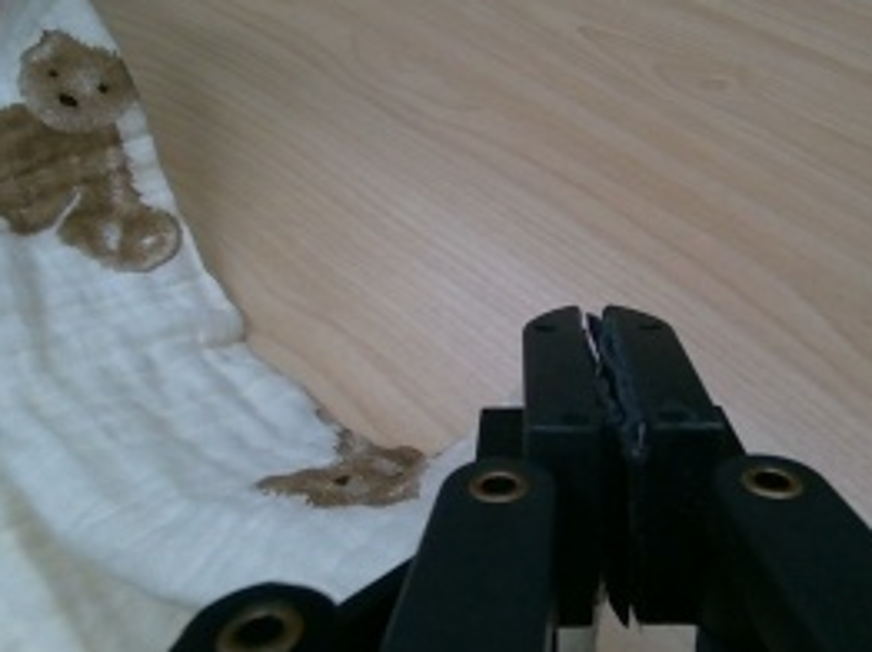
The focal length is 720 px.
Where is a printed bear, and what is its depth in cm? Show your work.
Pixel: (31, 167)
Endpoints: (41, 228), (69, 37)
Size in the image = sqrt((69 - 41)^2 + (228 - 37)^2) = 193 px
Physical size ≈ 5.5 cm
Depth = focal length * physical size / size in the image = 720 * 5.5 / 193 = 20.5 cm
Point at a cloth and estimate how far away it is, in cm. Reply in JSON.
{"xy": [64, 424], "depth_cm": 17.2}
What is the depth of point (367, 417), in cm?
18.3
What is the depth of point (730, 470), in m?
0.071
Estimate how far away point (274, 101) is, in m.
0.267
